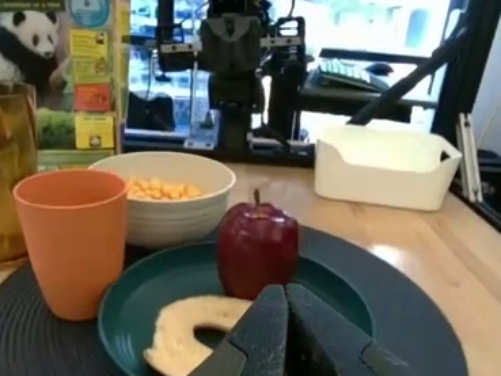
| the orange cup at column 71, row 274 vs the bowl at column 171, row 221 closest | the orange cup |
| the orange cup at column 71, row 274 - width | 6.6 cm |
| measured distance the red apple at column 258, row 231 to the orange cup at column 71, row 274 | 13.9 cm |
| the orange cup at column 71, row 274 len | 11.8 cm |
